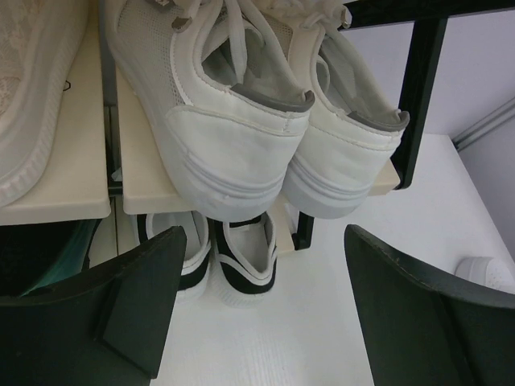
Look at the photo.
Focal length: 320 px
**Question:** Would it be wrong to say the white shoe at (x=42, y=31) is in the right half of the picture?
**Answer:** yes

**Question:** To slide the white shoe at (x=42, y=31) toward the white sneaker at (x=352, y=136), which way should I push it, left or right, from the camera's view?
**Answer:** right

